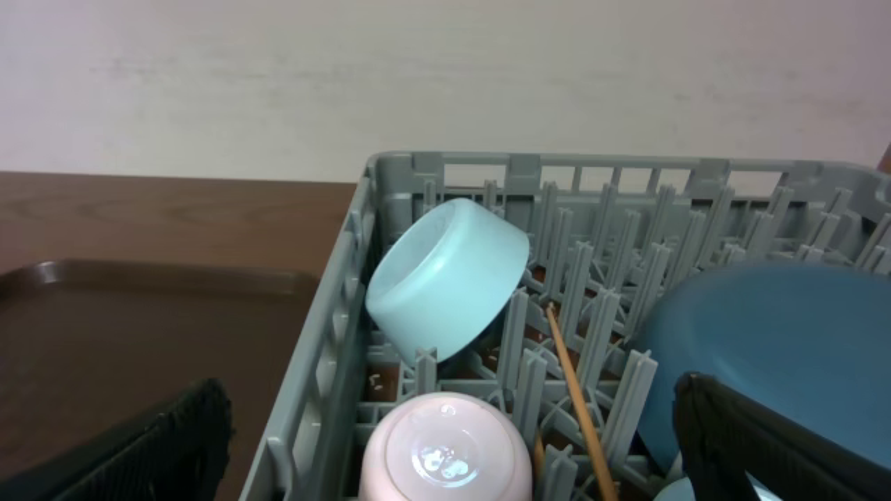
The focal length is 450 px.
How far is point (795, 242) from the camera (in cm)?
46.1
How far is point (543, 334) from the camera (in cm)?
34.9
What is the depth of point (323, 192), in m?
0.594
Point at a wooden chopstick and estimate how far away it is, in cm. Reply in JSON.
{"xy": [589, 432], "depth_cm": 25.8}
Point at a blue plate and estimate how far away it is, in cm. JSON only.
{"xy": [777, 327], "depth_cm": 22.6}
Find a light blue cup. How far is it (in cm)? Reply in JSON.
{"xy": [447, 276], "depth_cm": 25.0}
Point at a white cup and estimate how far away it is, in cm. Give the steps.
Position in the image: (447, 454)
Edges: (366, 446), (524, 446)
Apparent size = 524 - 366 = 158 px
Actual size: about 5.4 cm
Depth = focal length * actual size / apparent size = 450 * 5.4 / 158 = 15.4 cm
